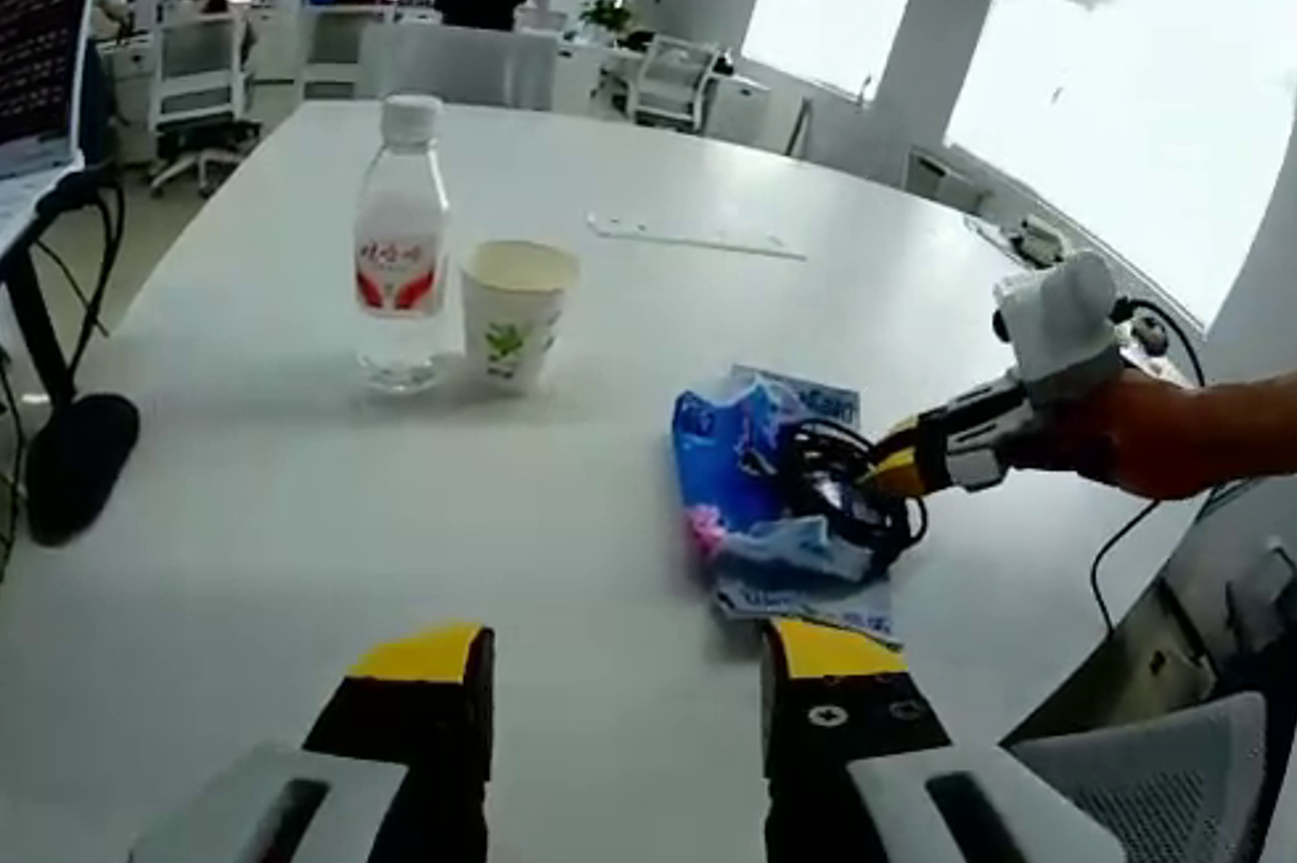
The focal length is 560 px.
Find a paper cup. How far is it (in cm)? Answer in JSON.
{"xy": [517, 311], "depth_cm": 30.9}
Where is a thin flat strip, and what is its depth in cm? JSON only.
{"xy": [692, 234], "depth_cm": 64.8}
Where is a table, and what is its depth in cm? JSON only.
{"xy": [295, 549], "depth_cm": 22.4}
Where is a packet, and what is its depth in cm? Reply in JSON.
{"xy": [766, 504], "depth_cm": 30.1}
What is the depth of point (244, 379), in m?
0.296
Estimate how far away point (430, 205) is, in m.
0.264
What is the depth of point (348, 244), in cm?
45.3
